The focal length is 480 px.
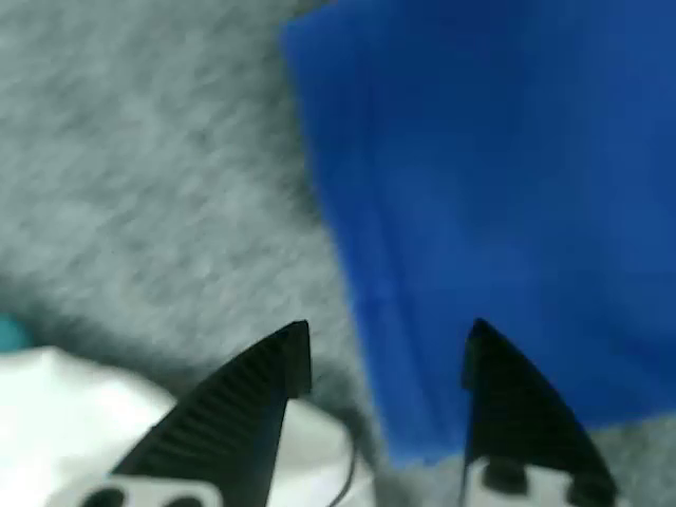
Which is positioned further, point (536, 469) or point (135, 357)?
point (135, 357)

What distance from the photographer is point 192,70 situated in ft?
0.440

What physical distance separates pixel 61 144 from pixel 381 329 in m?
0.115

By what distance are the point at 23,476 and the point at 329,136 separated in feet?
0.458

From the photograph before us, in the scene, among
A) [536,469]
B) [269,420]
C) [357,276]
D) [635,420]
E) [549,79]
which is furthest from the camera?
[635,420]

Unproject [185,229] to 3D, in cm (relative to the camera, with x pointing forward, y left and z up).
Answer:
(15.1, 4.8, 0.8)

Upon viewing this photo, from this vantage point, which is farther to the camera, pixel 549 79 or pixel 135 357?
pixel 135 357

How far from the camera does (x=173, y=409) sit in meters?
0.094

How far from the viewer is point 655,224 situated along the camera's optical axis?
15.3cm

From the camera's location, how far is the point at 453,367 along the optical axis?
0.554ft

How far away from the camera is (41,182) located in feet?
0.474

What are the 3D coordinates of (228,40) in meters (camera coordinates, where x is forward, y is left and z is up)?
(0.132, 0.030, 0.059)

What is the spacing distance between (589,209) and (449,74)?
62 mm

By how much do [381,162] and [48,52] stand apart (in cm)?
9.8

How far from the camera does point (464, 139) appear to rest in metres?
0.142

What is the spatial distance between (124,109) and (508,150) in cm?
11.3

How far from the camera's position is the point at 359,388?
0.576 feet

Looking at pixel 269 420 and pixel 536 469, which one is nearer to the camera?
pixel 536 469

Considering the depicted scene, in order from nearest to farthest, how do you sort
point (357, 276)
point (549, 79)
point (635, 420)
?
point (549, 79) < point (357, 276) < point (635, 420)

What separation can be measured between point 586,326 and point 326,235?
0.096 metres

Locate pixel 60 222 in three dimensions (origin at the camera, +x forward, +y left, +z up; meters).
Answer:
(0.149, 0.086, 0.010)

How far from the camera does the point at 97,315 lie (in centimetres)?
16.1

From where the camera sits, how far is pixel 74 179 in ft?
0.473
